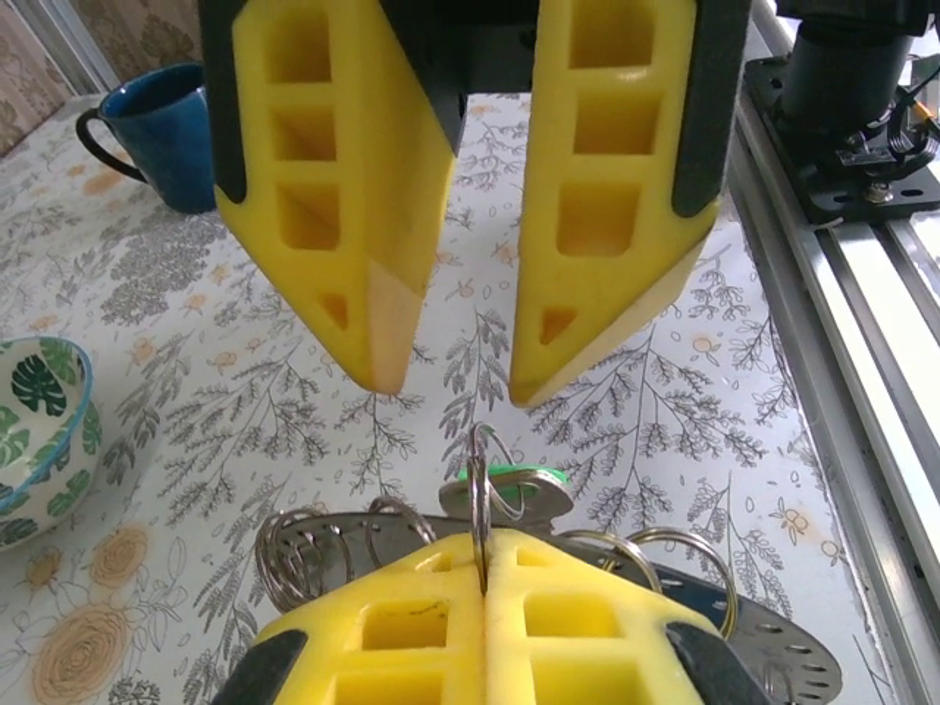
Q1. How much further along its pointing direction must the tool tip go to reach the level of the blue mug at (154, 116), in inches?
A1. roughly 14.0 in

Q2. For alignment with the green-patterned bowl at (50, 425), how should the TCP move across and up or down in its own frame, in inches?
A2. 9.3 in left, 3.9 in down

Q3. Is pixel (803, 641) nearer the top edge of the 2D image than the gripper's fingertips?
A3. no

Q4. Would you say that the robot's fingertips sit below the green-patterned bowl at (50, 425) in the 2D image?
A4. yes

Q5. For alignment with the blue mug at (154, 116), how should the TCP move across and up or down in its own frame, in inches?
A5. 8.9 in left, 1.9 in up

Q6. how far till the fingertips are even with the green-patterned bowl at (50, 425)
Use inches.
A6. roughly 7.6 in

